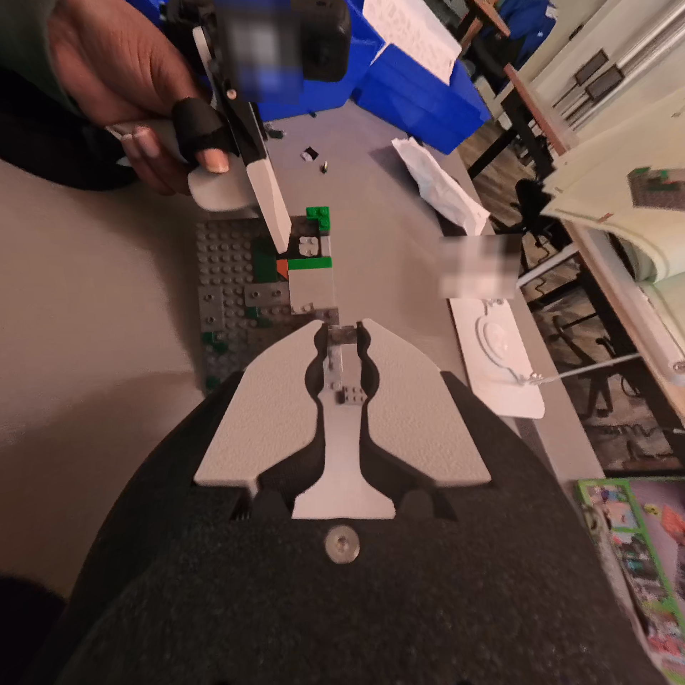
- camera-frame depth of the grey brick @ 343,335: 15.2 cm.
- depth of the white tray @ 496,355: 42.3 cm.
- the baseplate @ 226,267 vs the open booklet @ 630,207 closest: The baseplate.
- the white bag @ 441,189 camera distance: 48.1 cm.
